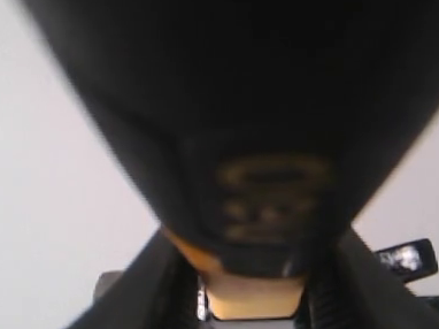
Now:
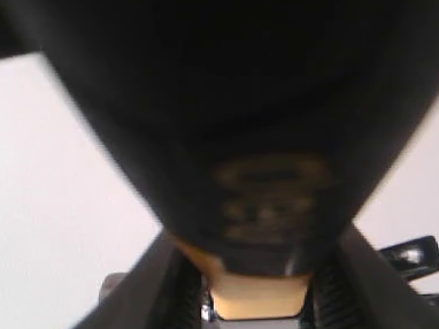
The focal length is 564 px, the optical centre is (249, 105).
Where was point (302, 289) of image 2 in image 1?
moved
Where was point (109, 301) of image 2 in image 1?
on the gripper
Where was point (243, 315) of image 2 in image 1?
moved
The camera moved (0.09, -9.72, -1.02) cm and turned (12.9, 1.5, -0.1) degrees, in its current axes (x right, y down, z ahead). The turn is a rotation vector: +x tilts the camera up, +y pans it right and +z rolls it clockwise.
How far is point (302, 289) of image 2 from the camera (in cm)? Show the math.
Same point in image 1: it moved, so can't triangulate
Depth ≈ 10.1 cm
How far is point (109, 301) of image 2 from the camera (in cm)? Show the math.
Same point in image 1: it moves with the camera, so can't triangulate
Depth ≈ 8.3 cm
